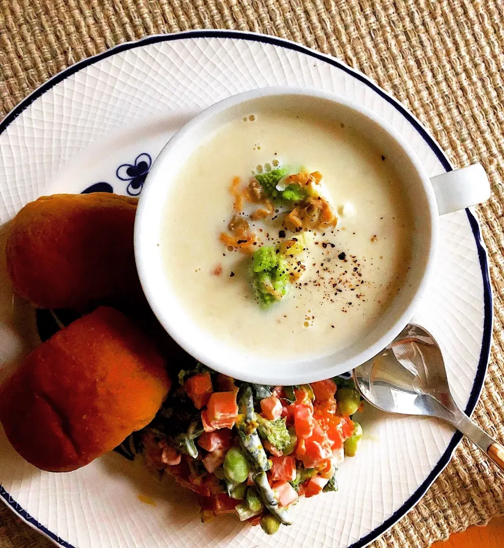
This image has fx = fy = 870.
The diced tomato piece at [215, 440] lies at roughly 0.387 m from the camera.
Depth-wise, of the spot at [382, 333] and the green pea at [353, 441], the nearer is the spot at [382, 333].
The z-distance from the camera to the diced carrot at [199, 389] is 0.379 m.
